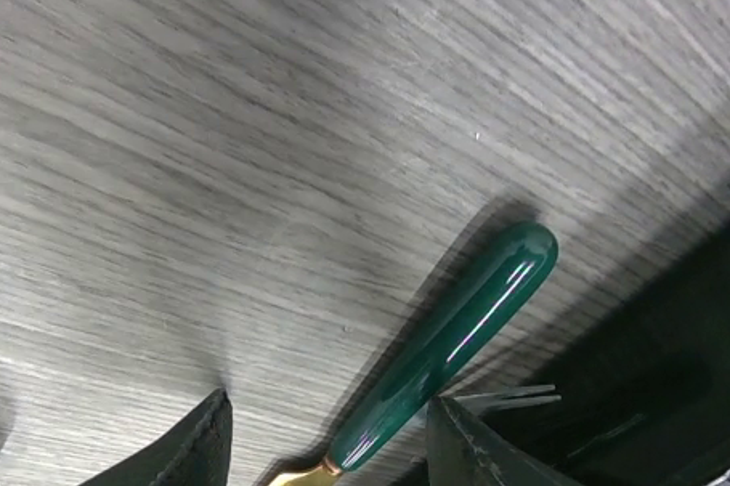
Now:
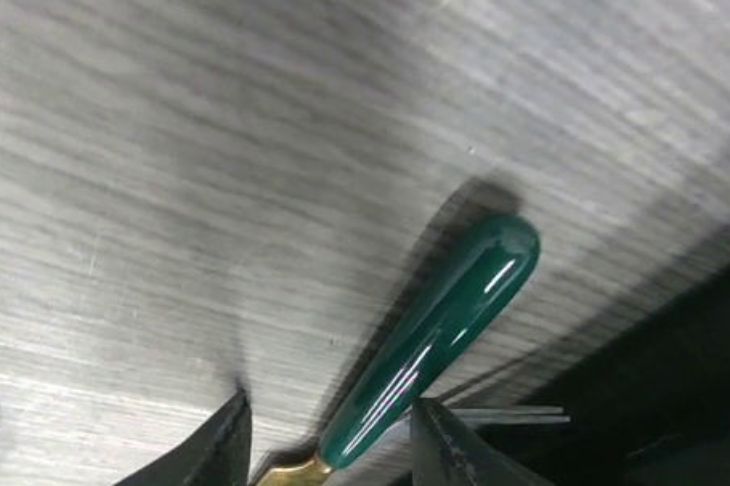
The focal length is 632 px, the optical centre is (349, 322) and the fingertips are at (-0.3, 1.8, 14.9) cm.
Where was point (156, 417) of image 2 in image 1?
[170, 413]
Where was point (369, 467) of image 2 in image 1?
[368, 470]
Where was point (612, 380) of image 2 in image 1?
[588, 368]
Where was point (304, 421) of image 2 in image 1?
[312, 417]
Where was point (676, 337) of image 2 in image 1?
[643, 324]
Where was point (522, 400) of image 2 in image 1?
[510, 392]
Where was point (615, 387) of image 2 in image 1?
[590, 375]
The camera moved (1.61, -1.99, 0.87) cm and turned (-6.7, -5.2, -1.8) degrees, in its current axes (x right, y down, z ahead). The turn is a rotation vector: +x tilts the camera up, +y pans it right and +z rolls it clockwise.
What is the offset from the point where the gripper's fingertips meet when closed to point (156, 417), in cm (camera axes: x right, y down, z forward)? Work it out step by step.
Same point in image 1: (170, 413)
Lens distortion: small
Without the rotation = (170, 413) rotated by (6.7, 5.2, 1.8) degrees = (230, 333)
Parallax in y = 333 - 417 = -84 px
Pixels from centre = 333 - 322 = 11 px
Depth = (focal length × move down - pixels from centre × move ahead) / parallax = (632 × (-1.99) - 11 × 0.87) / (-84) = (-1257.68 - 9.57) / (-84) = -1267.25 / (-84) = 15.1 cm
Right of the camera = (x - centre x) × depth / focal length = (156 - 349) × 15.1 / 632 = -4.6 cm
Down from the camera = (y - centre y) × depth / focal length = (417 - 322) × 15.1 / 632 = 2.3 cm
Offset = (right, down, depth) - fingertips = (-4.6, 2.3, 15.1) - (-0.3, 1.8, 14.9) = (-4.3, 0.5, 0.2) cm
Between the fingers? maybe
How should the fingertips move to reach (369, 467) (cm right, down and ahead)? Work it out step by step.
Same point in image 1: (368, 470)
Lens distortion: small
Without the rotation = (368, 470) rotated by (6.7, 5.2, 1.8) degrees = (421, 396)
Parallax in y = 396 - 467 = -71 px
Pixels from centre = 396 - 322 = 74 px
Depth = (focal length × move down - pixels from centre × move ahead) / parallax = (632 × (-1.99) - 74 × 0.87) / (-71) = (-1257.68 - 64.38) / (-71) = -1322.06 / (-71) = 18.6 cm
Right of the camera = (x - centre x) × depth / focal length = (369 - 349) × 18.6 / 632 = 0.6 cm
Down from the camera = (y - centre y) × depth / focal length = (467 - 322) × 18.6 / 632 = 4.3 cm
Offset = (right, down, depth) - fingertips = (0.6, 4.3, 18.6) - (-0.3, 1.8, 14.9) = (0.9, 2.5, 3.7) cm
Between the fingers? no
